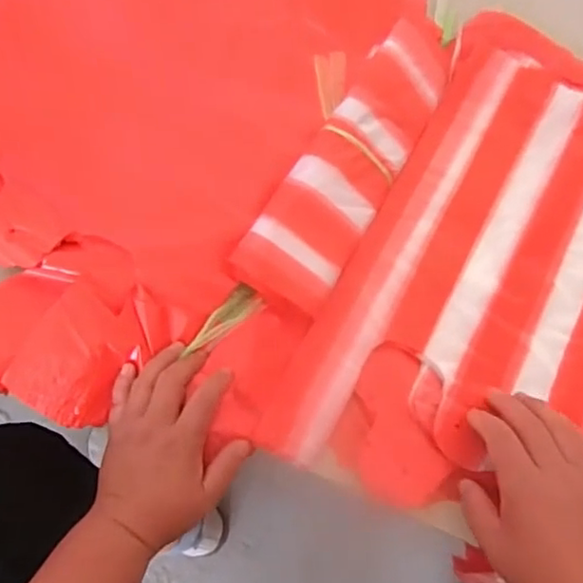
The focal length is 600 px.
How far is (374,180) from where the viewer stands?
0.55 m

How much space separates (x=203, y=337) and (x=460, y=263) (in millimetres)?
239

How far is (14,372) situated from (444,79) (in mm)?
473

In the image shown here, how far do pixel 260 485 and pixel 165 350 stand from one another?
1.450 feet

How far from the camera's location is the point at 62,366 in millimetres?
467

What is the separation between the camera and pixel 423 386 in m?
0.50

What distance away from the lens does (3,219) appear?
0.49m

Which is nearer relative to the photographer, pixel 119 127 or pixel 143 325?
pixel 143 325

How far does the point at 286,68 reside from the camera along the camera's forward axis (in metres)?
0.60

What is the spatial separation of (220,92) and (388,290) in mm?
256

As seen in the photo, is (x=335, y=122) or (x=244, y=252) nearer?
(x=244, y=252)

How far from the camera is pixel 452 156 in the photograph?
57.7 centimetres

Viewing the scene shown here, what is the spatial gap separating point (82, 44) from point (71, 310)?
0.29 metres

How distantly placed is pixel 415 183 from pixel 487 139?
0.09 m

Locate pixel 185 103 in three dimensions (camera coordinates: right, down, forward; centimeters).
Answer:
(-10.6, -18.2, 58.3)

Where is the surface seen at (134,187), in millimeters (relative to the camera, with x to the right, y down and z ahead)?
(-147, -95, 546)

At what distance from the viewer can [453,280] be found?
1.776 feet

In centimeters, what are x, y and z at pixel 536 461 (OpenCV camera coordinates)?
(17.0, 12.0, 42.9)

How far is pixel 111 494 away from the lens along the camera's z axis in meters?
0.46

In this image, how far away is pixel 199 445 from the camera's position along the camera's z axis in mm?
464

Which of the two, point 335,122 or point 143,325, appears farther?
point 335,122
